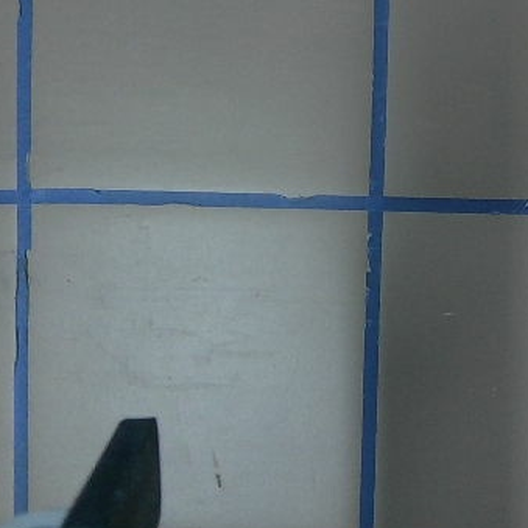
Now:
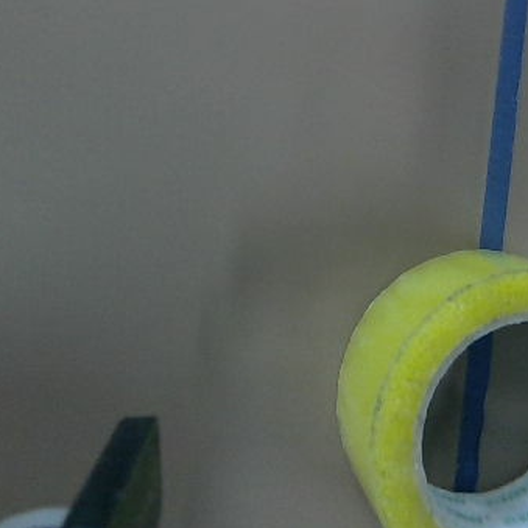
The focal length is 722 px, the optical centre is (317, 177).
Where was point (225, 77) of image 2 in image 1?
out of view
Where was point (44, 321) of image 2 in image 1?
[494, 75]
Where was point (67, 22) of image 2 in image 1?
out of view
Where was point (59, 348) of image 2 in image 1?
[503, 89]
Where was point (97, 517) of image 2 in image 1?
on the gripper
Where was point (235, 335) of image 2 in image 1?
out of view
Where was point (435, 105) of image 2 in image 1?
out of view
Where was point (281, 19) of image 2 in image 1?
out of view
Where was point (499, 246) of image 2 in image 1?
out of view
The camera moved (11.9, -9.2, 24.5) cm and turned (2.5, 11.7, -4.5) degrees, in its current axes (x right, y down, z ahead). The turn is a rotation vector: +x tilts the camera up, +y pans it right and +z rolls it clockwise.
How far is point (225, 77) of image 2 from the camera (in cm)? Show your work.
Match in image 1: out of view, so can't triangulate
Depth by eye ~ 26.8 cm
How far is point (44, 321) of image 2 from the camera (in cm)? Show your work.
Match in image 1: (494, 75)
Lens distortion: small
With the camera's turn undone = (494, 75) rotated by (-2.5, -11.7, 4.5) degrees = (349, 118)
Parallax in x = 349 - 44 = 305 px
Pixels from centre = 349 - 317 = 32 px
Depth = (focal length * move right - pixels from centre * move ahead) / parallax = (722 * 11.9 - 32 * 24.5) / 305 = (8591.8 - 784) / 305 = 7807.8 / 305 = 25.6 cm
